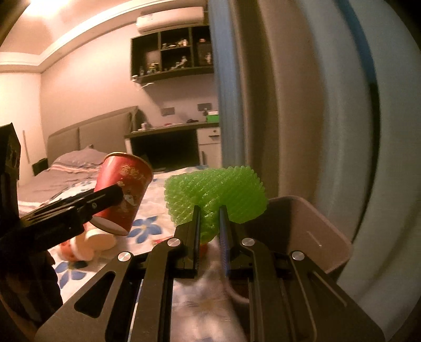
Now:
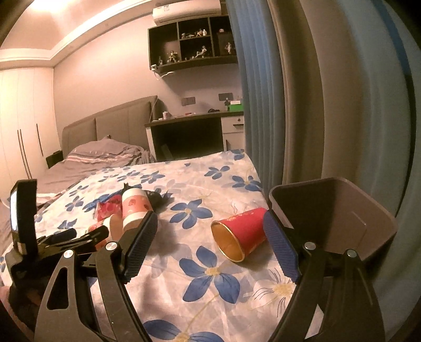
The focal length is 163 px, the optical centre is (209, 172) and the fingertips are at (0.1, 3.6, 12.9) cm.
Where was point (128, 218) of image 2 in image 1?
[90, 232]
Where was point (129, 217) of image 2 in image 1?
[91, 232]
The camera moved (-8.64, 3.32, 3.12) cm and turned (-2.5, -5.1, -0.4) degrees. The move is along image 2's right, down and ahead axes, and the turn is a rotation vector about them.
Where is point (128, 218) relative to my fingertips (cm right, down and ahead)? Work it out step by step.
Same point in image 1: (90, 232)
Lens distortion: too large to triangulate
Depth ~ 23.8 cm
Right of the camera ~ -13.4 cm
Down from the camera ~ 7.7 cm
From the fingertips = (right, down, depth) - fingertips = (-13.4, 7.7, 23.8) - (0.1, 3.6, 12.9) = (-13.5, 4.1, 10.9) cm
Would the fingertips close on that exact spot? no
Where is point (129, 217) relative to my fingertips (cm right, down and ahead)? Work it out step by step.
Same point in image 1: (91, 232)
Lens distortion: too large to triangulate
Depth ~ 23.8 cm
Right of the camera ~ -13.1 cm
Down from the camera ~ 7.5 cm
From the fingertips = (right, down, depth) - fingertips = (-13.1, 7.5, 23.8) - (0.1, 3.6, 12.9) = (-13.2, 3.9, 10.9) cm
Would the fingertips close on that exact spot? no
